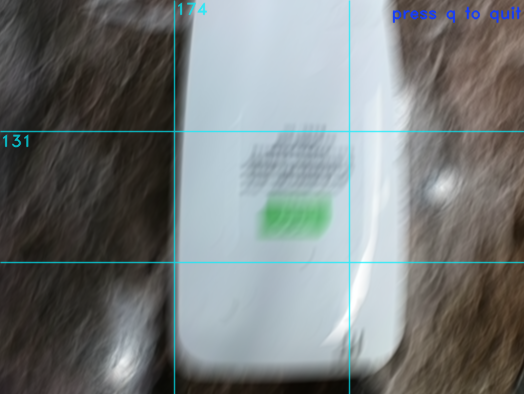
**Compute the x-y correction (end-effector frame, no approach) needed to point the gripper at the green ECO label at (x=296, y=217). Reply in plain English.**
0.3 in right and 1.8 in up, roughly.

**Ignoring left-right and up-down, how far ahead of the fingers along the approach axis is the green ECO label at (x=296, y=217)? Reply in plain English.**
Around 0.5 in forward.

